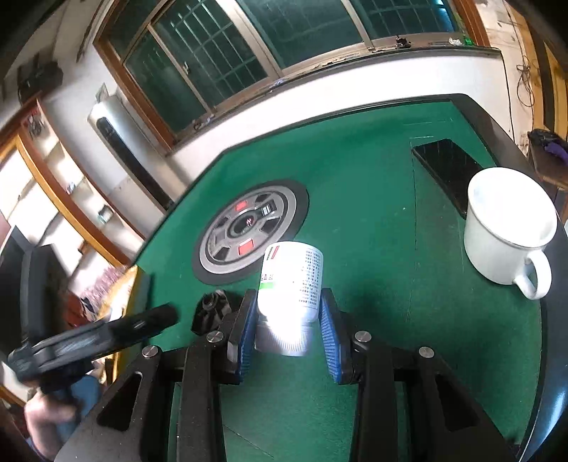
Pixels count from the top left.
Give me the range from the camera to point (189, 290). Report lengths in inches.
roughly 12.5in
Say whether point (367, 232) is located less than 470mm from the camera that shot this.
yep
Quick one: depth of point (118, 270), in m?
roughly 1.497m
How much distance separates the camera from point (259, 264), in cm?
roughly 28.0cm
